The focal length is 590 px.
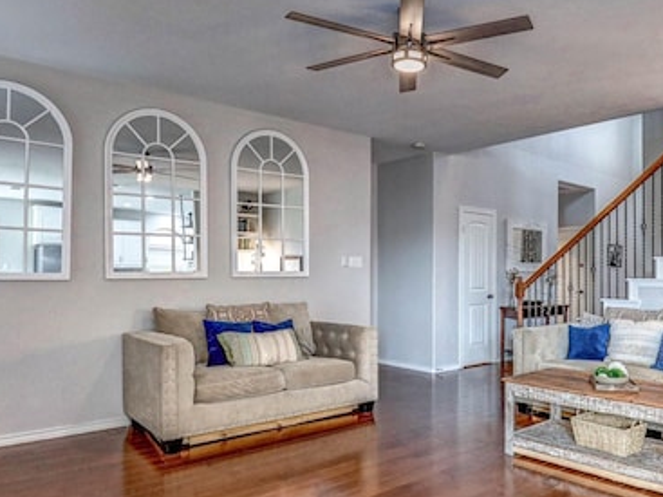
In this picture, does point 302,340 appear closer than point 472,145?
Yes

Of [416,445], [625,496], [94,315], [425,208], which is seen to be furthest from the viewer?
[425,208]

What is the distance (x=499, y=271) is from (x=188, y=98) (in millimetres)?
4424

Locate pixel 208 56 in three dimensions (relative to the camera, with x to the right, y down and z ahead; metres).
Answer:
(-0.81, -1.30, 4.17)

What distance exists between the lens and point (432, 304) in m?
6.91

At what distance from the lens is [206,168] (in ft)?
17.2

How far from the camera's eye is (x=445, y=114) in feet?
17.3

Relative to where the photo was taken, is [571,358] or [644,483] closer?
[644,483]

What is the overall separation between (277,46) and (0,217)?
2254 mm

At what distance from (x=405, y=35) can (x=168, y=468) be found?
2.89 meters

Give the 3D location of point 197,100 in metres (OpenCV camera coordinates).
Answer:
(-1.10, -1.26, 5.22)

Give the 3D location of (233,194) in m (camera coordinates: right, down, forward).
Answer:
(-0.82, -0.48, 5.36)

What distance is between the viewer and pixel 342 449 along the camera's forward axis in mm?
4009

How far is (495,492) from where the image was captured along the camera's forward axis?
10.1 ft

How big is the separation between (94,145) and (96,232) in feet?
2.15

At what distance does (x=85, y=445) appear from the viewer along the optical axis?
4336mm

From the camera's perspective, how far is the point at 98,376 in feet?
15.5

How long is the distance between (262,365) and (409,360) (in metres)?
3.20

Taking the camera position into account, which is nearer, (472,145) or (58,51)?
(58,51)

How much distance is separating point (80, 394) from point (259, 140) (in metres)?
2.54

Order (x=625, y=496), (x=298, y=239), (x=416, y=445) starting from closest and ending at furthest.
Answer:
(x=625, y=496)
(x=416, y=445)
(x=298, y=239)

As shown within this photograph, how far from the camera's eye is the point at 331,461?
12.3ft

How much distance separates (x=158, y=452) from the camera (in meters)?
4.08
